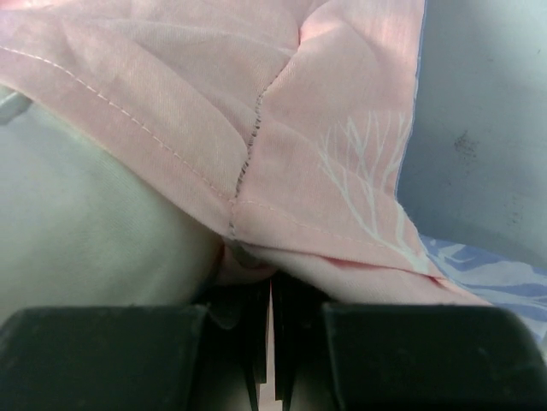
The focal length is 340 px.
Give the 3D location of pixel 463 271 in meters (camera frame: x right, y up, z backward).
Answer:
(0.115, -0.040, -0.199)

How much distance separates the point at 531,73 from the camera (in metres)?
0.194

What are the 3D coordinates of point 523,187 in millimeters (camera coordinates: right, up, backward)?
(144, 9, -190)

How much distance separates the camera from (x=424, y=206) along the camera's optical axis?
0.237m

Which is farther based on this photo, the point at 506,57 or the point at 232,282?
the point at 506,57

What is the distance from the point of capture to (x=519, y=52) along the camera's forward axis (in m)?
0.200

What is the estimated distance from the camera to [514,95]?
0.652ft

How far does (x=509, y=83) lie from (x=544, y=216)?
0.082 metres

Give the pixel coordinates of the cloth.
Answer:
(282, 128)

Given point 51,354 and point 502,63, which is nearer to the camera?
point 51,354

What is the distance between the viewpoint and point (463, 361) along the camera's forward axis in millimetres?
29

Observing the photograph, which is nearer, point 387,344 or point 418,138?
point 387,344

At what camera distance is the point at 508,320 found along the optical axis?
0.104 feet

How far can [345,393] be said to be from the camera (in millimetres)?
28

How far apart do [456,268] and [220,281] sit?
0.539 feet

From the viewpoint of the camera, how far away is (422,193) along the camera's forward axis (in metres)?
0.240

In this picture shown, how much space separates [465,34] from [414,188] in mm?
109

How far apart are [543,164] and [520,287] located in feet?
0.225
